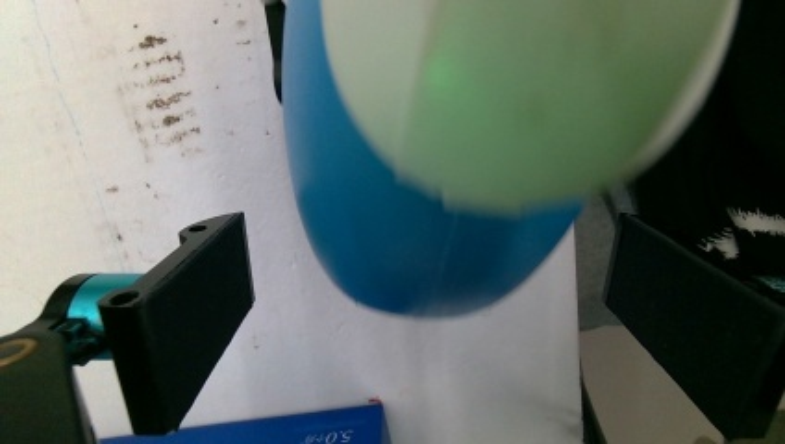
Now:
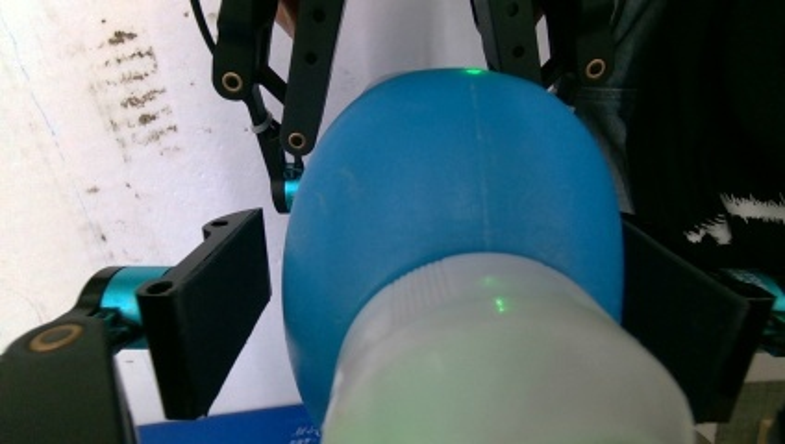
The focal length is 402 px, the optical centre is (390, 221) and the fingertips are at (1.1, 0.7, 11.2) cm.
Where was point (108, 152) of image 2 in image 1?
[130, 152]
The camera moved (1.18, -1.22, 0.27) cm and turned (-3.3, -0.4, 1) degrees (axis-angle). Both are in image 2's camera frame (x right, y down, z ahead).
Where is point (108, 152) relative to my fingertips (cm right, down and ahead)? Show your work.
Match in image 1: (130, 152)
Lens distortion: small
Corrected for the turn = (130, 152) rotated by (3.3, 0.4, -1) degrees = (130, 133)
Shift in x = 130 − 108 = 22 px
Pixels from centre = 130 − 390 = -260 px
Depth = (focal length × move right − pixels from centre × move ahead) ÷ shift = (402 × 1.18 − (-260) × 0.27) ÷ 22 = (474.36 − (-70.2)) ÷ 22 = 544.56 ÷ 22 = 24.8 cm
Right of the camera ≈ -17.6 cm
Down from the camera ≈ -4.3 cm
Offset = (right, down, depth) − fingertips = (-17.6, -4.3, 24.8) − (1.1, 0.7, 11.2) = (-18.7, -5.0, 13.6) cm
Between the fingers? no
